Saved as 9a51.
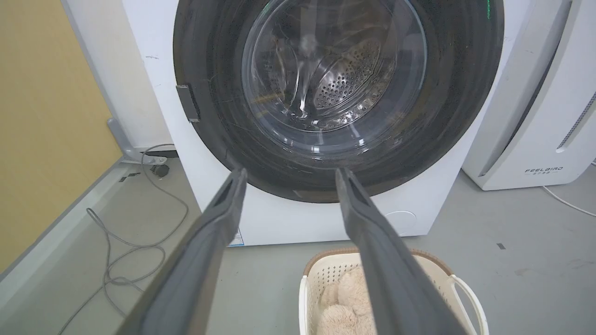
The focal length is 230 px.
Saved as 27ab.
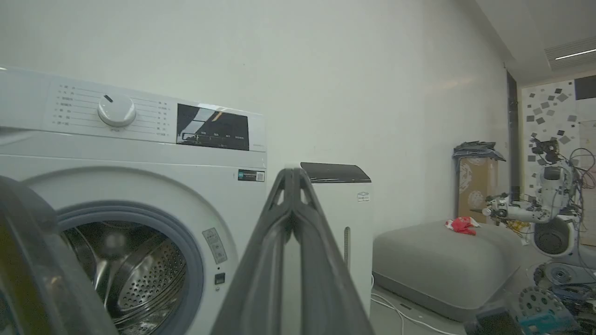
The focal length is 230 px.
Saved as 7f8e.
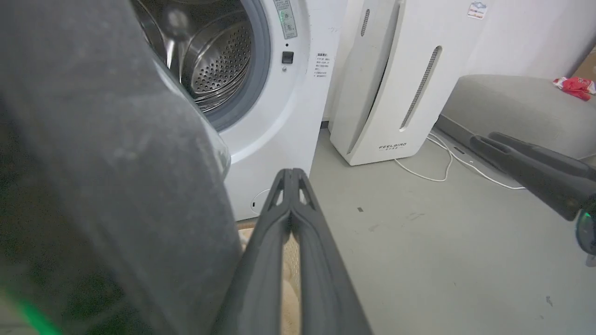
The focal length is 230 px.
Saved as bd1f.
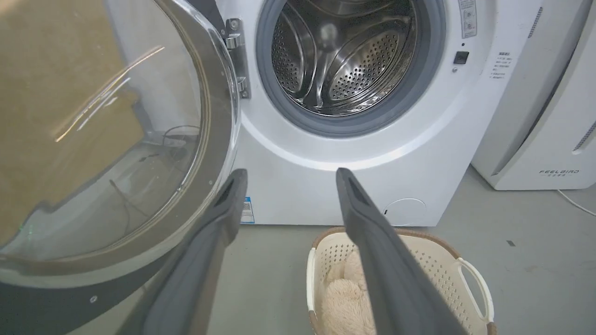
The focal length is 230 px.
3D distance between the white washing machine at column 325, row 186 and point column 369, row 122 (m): 0.190
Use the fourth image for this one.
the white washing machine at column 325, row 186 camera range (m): 0.576
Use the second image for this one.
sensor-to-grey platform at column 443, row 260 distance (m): 1.142
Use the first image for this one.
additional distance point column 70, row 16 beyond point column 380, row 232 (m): 0.659
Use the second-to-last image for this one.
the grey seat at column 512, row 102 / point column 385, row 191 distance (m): 0.760
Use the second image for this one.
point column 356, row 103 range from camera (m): 1.382
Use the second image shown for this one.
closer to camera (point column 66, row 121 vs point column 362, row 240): point column 66, row 121
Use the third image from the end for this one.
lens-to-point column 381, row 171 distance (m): 1.509
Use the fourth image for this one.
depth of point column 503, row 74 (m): 0.399
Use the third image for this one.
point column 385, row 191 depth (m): 0.898
